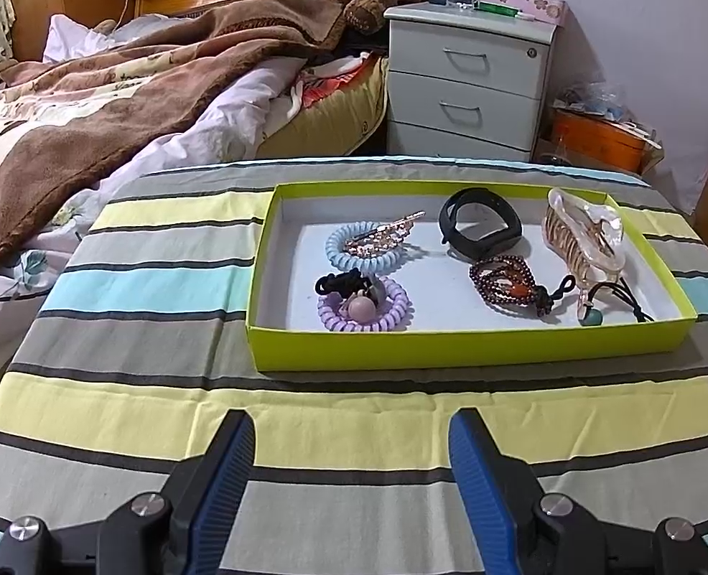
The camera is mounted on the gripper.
camera proximity the striped cloth at (327, 385) vs the black wristband at (482, 220): the striped cloth
the spot at pixel (69, 327) depth: 10.1 in
the white nightstand at (467, 87) range from camera: 37.9 in
the lime-green tray at (464, 346) depth estimate: 8.7 in
farther-by the spot at pixel (580, 102) vs the spot at pixel (403, 296): 34.7 in
